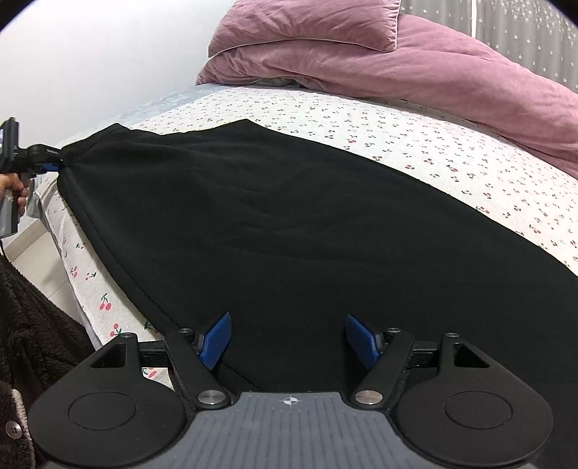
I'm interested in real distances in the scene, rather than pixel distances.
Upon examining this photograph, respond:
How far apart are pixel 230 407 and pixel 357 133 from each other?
42.5 cm

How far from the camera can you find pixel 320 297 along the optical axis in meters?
0.15

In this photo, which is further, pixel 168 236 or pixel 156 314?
pixel 168 236

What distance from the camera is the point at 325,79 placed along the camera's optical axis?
589mm

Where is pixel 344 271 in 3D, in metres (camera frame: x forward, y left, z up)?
(0.167, -0.033, -0.011)

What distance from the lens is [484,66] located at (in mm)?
373

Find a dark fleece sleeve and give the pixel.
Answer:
(33, 346)

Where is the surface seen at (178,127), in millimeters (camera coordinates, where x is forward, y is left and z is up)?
(468, 235, 261)

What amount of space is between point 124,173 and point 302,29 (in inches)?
23.12

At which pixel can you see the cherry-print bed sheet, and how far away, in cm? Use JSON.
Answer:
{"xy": [451, 158], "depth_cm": 32.9}

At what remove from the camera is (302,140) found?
32.4 cm

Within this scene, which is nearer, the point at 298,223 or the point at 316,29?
the point at 298,223

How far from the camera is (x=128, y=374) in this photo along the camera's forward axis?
57 millimetres

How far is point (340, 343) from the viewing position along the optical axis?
0.443 feet

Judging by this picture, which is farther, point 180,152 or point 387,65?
point 387,65

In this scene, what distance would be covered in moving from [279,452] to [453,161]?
1.344 feet

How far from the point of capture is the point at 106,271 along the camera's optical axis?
0.19 metres

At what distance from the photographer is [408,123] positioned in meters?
0.44

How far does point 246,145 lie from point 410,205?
0.21 meters
